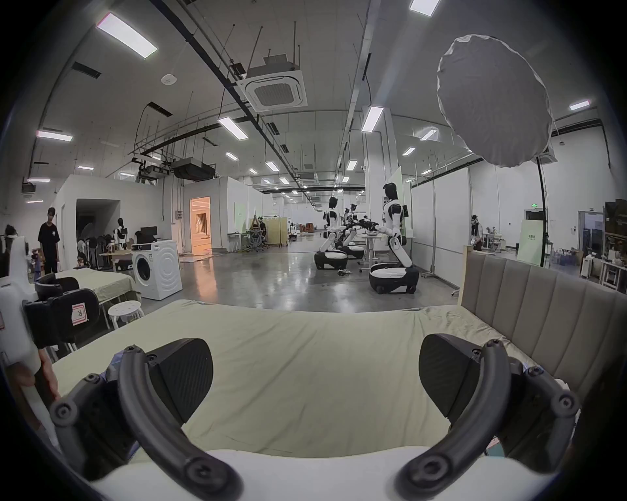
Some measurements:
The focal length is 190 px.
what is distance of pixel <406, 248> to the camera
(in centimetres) Roughly 434.4 cm.
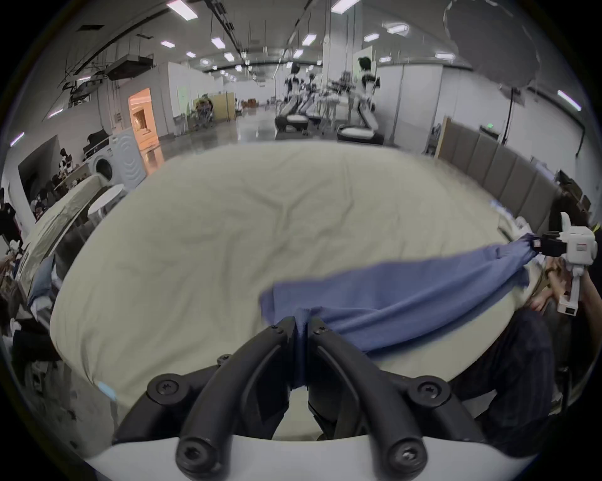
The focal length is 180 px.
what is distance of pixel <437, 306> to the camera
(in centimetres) Roughly 17.8 cm.
